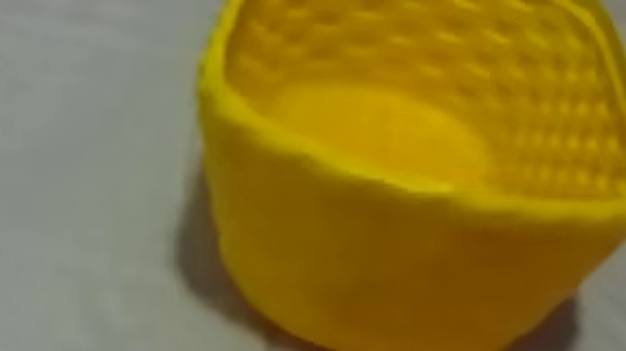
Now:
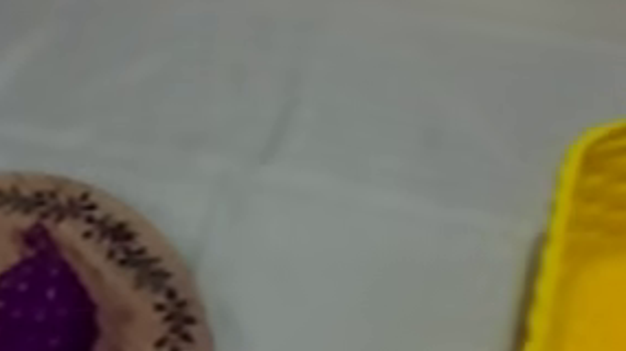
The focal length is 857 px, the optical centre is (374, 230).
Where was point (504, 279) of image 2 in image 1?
hidden
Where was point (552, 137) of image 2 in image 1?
hidden
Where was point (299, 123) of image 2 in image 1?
out of view
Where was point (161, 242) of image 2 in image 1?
out of view
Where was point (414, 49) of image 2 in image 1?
out of view
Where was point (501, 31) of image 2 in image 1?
out of view
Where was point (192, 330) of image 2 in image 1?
out of view
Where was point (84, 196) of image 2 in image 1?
out of view
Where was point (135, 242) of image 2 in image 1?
out of view
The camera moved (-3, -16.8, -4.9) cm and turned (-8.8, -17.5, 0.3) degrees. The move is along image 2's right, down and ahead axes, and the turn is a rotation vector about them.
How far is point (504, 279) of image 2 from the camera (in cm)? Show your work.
In image 1: hidden, so can't triangulate
Depth by eye ≈ 48.8 cm
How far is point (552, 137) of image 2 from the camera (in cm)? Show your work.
In image 1: hidden, so can't triangulate
Depth by eye ≈ 55.4 cm
